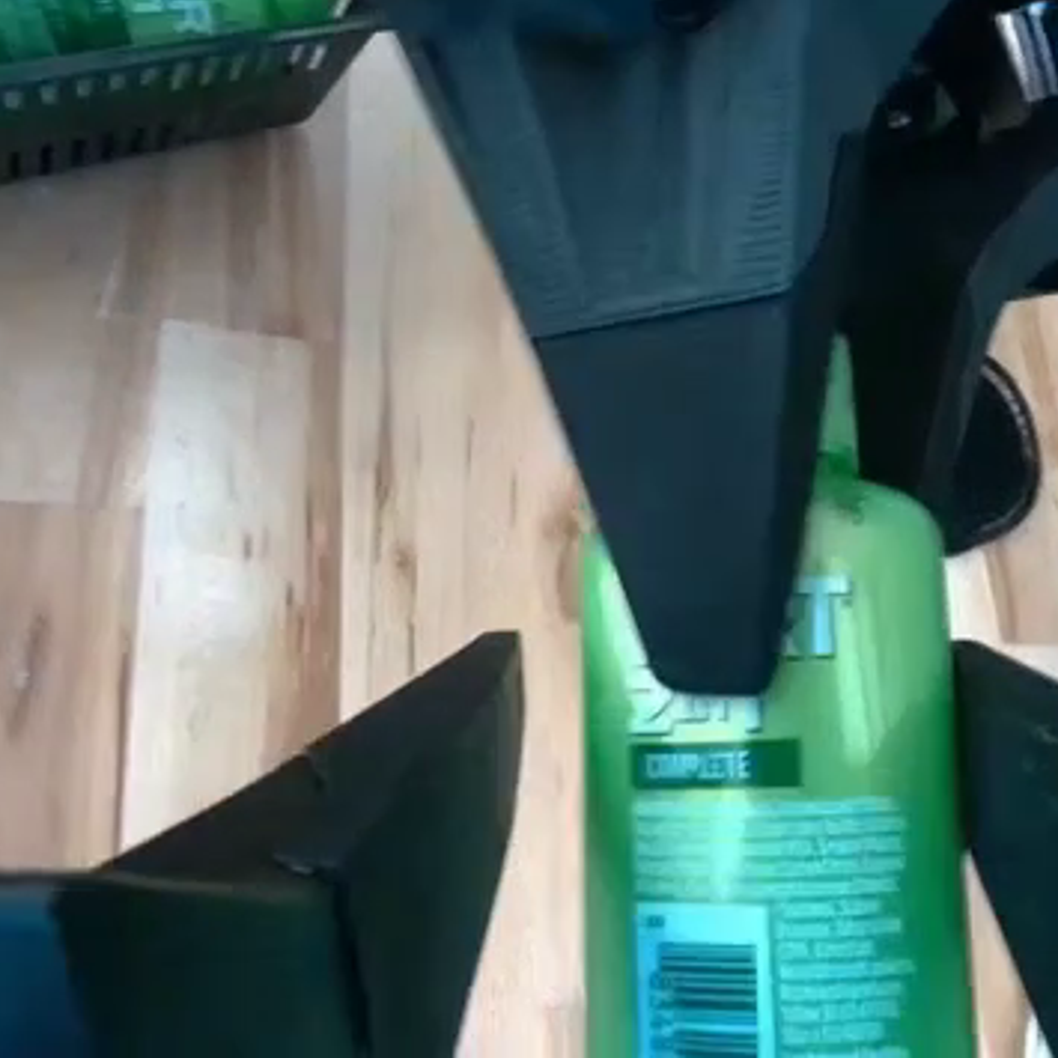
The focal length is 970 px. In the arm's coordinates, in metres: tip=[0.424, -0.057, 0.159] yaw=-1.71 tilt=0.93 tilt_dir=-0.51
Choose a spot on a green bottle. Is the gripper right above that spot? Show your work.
Green bottle: at (773, 764)
Going straight down, the gripper lands at: (733, 698)
Error right in the image ~ -0.004 m
Error up in the image ~ -0.012 m
Image right, in the arm's axes = (cos(yaw), sin(yaw)) = (cos(-1.71), sin(-1.71)) = (-0.139, -0.990)
Image up, in the arm's axes = (-sin(yaw), cos(yaw)) = (0.990, -0.139)
Move = error right * image right + error up * image up = -0.004 * (-0.139, -0.990) + (-0.012) * (0.990, -0.139) = (-0.011, 0.006) m
Goal = tip + move = (0.424, -0.057) + (-0.011, 0.006) = (0.413, -0.051) m
Length of the move = sqrt((-0.011)**2 + 0.006**2) = 0.013 m
Lined up (within 0.02 m)? 0.013 < 0.02, so yes
